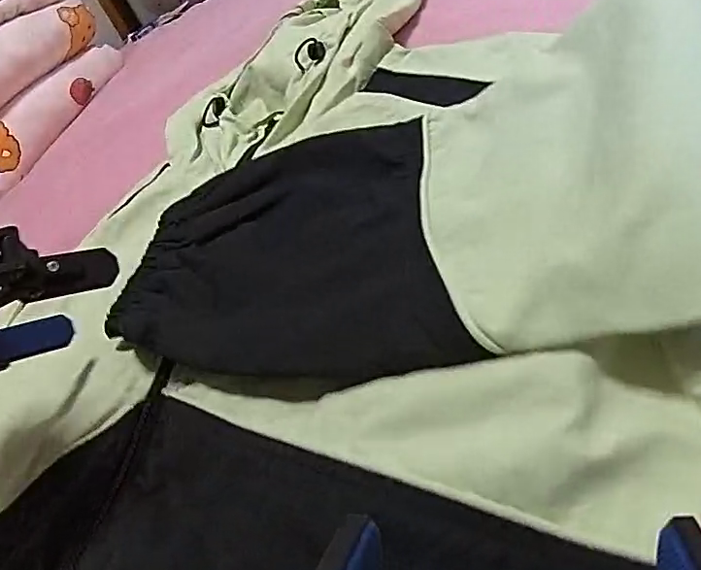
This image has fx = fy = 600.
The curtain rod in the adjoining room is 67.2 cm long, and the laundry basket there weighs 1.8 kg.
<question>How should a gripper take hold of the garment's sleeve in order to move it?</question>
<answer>Pinch the fabric gently and lift slowly.</answer>
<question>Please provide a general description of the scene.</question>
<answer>A pale green garment with black panels is spread out over a pink surface, with one sleeve lying across its body. Pale pink fabric with printed motifs is visible at the upper left. Dark and blue gripper parts appear at the left and bottom edges of the view.</answer>
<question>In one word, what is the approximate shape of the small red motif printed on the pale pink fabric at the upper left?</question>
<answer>Round</answer>
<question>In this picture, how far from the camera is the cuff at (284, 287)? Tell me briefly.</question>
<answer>278 mm.</answer>
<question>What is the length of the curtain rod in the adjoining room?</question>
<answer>The curtain rod is 67.2 cm long.</answer>
